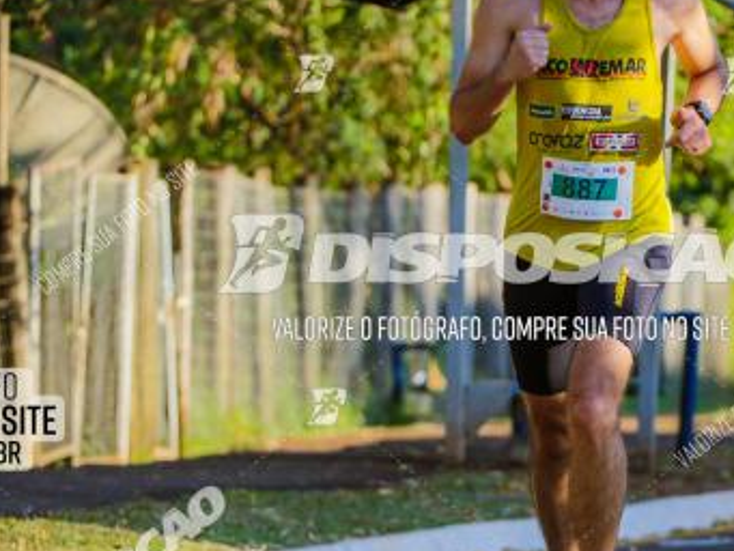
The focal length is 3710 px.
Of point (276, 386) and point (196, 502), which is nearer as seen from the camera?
point (196, 502)

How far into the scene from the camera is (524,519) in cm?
1905

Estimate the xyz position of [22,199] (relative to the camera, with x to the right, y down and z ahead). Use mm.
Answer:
(-2221, -493, 24059)

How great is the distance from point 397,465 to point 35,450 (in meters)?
2.41

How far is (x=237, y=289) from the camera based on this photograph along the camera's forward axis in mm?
28444

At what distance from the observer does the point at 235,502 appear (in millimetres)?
18806

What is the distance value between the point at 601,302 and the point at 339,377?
2002cm

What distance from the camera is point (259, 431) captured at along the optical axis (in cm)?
2848

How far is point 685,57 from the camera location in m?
10.9

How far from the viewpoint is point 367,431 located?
30.4 meters

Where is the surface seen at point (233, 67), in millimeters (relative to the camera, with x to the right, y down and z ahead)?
(-1068, -1664, 29787)

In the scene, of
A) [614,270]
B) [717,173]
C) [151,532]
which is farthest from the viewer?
[717,173]

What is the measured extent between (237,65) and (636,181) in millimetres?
19304

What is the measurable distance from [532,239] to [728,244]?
95.0ft

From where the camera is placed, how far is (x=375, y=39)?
29019mm

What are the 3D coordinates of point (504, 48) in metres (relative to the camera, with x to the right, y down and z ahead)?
(0.39, -0.65, 10.59)

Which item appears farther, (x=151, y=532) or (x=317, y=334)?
(x=317, y=334)

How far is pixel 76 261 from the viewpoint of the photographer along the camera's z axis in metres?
24.6

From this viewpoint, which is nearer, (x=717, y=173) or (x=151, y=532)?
(x=151, y=532)

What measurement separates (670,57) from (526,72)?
0.56m

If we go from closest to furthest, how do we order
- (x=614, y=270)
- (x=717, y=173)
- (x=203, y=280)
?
(x=614, y=270), (x=203, y=280), (x=717, y=173)

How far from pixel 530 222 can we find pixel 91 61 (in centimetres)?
2095

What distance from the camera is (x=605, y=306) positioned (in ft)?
35.4
